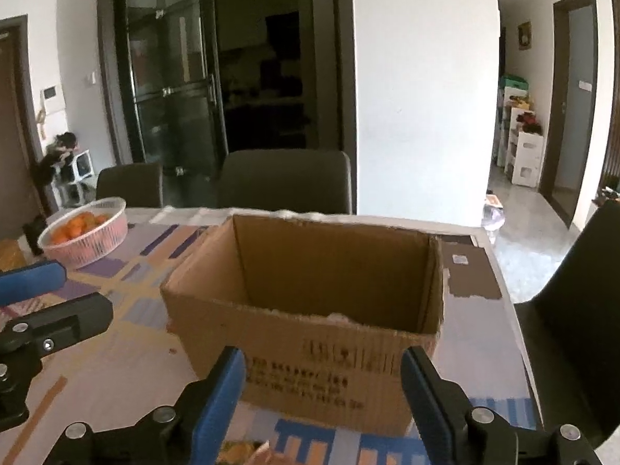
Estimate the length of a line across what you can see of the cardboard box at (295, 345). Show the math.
Physical size ≈ 20.6 cm
Edges: (287, 415), (312, 222)
Size in pixels = √((312 − 287)² + (415 − 222)²) = 195 px
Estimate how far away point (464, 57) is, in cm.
101.0
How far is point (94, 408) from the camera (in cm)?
30.1
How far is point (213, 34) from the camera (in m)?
1.28
